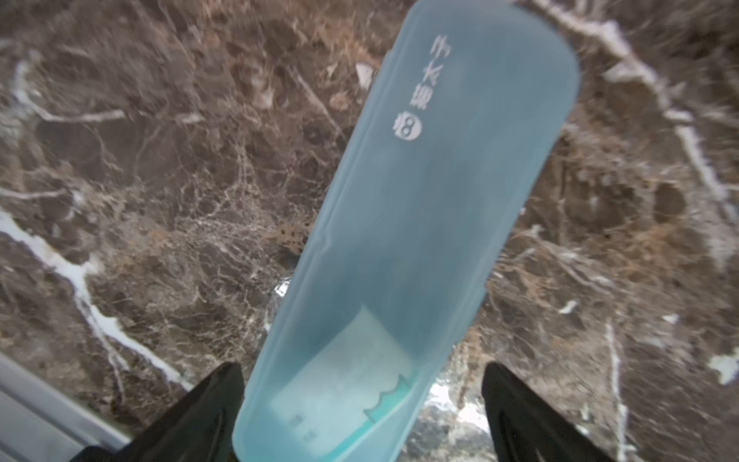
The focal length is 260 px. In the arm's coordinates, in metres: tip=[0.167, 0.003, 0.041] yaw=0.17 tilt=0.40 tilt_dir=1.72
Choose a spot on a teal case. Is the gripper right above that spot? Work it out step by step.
Teal case: pixel (470, 100)
Spot straight below the gripper: (361, 351)
Error right in the image ≈ 0.044 m
Error up in the image ≈ 0.098 m
Image right, in the arm's axes = (cos(yaw), sin(yaw)) = (cos(0.17), sin(0.17)) = (0.986, 0.169)
Image up, in the arm's axes = (-sin(yaw), cos(yaw)) = (-0.169, 0.986)
Move = error right * image right + error up * image up = 0.044 * (0.986, 0.169) + 0.098 * (-0.169, 0.986) = (0.027, 0.104) m
New position = tip + move = (0.167, 0.003) + (0.027, 0.104) = (0.194, 0.107) m
Length of the move = sqrt(0.027^2 + 0.104^2) = 0.107 m
Lined up (within 0.02 m)? 0.107 >= 0.02, so no
